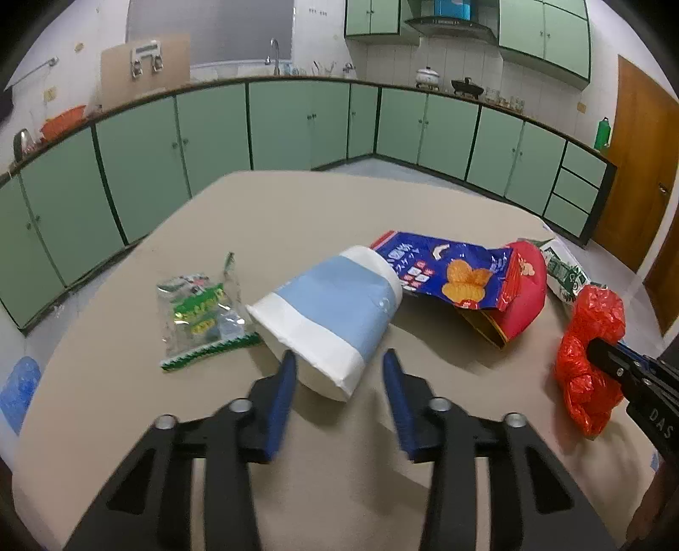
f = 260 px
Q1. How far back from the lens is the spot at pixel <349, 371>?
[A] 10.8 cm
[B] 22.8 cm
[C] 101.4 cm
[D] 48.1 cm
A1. [A]

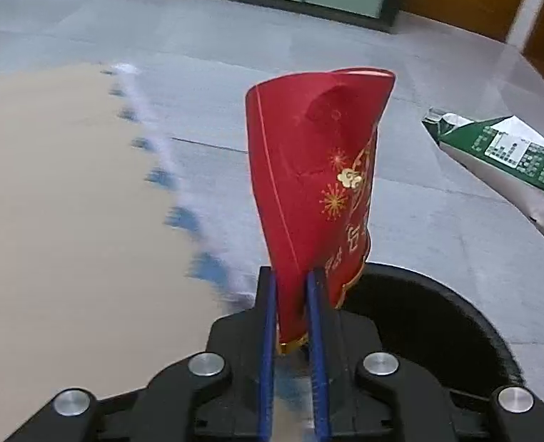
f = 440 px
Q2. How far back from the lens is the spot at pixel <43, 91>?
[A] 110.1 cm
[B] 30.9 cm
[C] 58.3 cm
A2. [B]

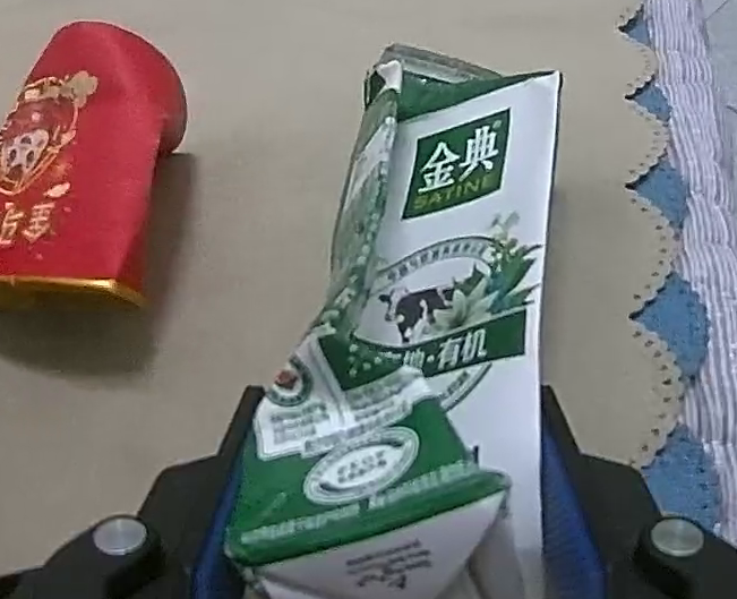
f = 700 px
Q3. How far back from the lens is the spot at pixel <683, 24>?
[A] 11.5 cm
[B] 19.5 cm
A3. [B]

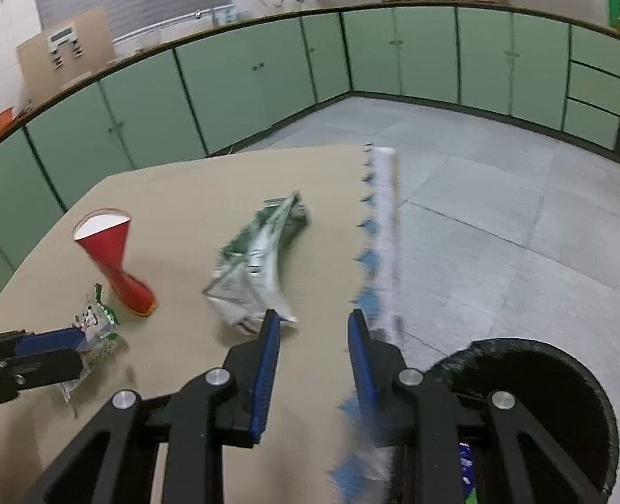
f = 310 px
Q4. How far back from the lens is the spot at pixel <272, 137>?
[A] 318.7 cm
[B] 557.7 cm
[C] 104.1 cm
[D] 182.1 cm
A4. [D]

